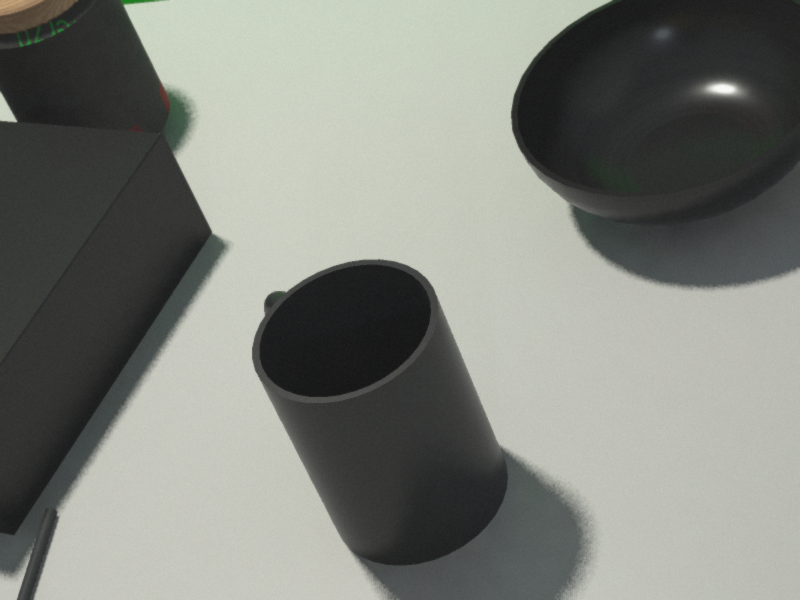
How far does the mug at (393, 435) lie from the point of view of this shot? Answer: 32.9 inches
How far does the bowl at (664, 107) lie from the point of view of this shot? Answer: 40.6 inches
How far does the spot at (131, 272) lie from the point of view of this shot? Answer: 40.2 inches
